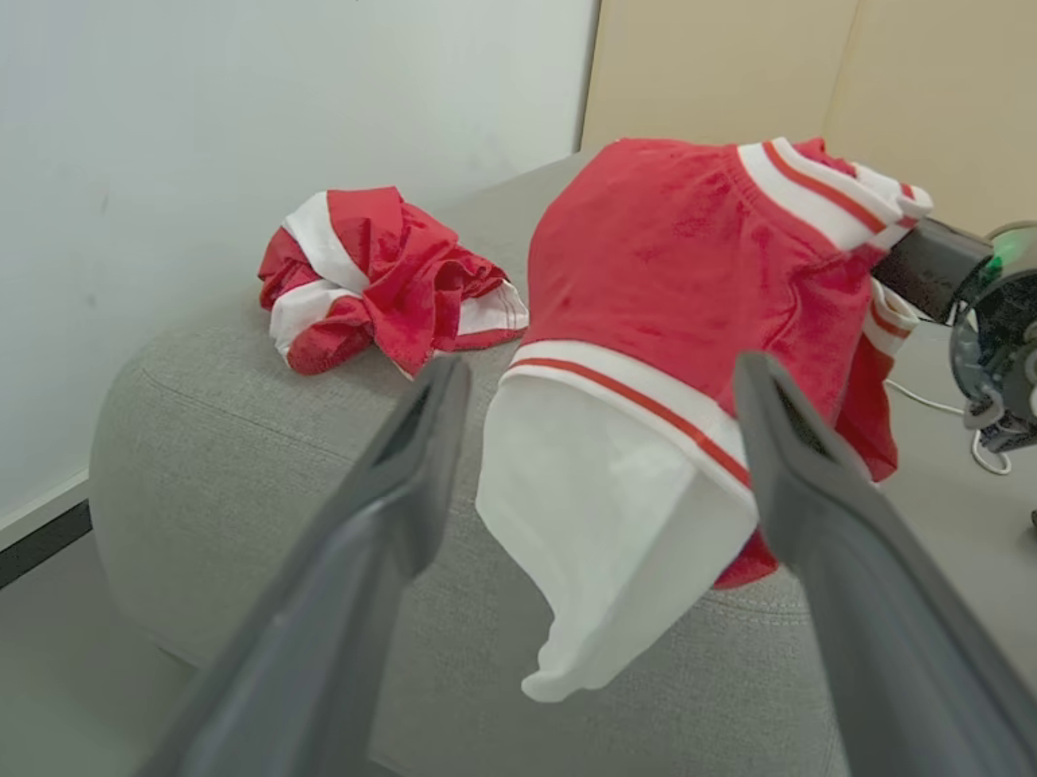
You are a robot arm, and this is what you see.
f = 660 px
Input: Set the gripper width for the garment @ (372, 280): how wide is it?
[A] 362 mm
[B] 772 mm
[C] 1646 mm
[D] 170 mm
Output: [D]
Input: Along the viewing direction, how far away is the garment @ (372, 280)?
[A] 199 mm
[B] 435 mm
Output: [B]
